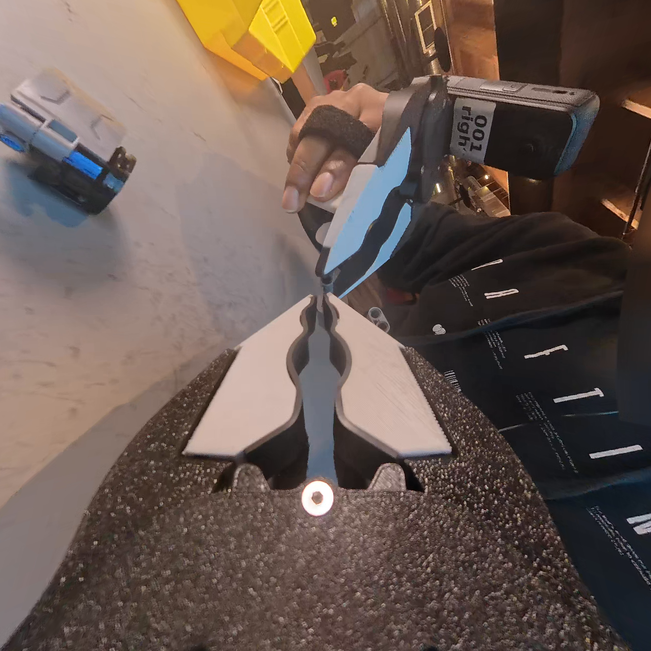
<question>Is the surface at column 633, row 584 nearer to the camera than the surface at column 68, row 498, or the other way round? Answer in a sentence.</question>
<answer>Comparing the surface at column 68, row 498 with the surface at column 633, row 584, the nearer to the camera is the surface at column 68, row 498.</answer>
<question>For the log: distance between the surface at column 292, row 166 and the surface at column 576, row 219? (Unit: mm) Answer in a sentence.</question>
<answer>The surface at column 576, row 219 lies at a distance from the surface at column 292, row 166 of about 5448 mm.</answer>
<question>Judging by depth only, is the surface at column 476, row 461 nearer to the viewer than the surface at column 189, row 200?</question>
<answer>yep</answer>
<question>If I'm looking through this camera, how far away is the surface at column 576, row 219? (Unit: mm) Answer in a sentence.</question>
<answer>The distance from the camera to the surface at column 576, row 219 is 3949 mm.</answer>
